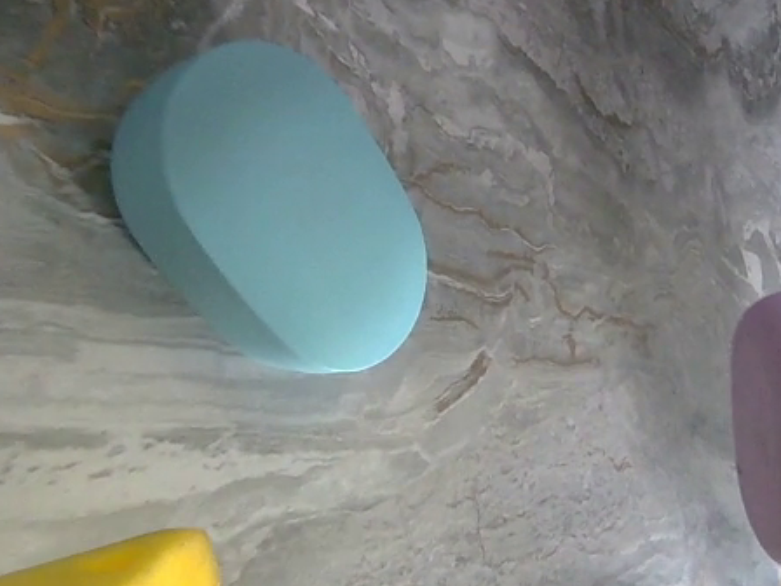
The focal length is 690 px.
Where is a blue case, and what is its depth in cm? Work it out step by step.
Location: (271, 206)
Edges: (173, 66), (372, 365)
Size in the image = √((372 − 173)² + (365 − 66)²) = 359 px
Real size ≈ 5.7 cm
Distance from the camera = focal length × real size / size in the image = 690 × 5.7 / 359 = 11.0 cm
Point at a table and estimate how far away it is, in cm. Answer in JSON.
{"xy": [618, 95], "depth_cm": 25.1}
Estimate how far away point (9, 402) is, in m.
0.100
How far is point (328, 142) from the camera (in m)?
0.115
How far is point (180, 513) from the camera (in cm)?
11.9
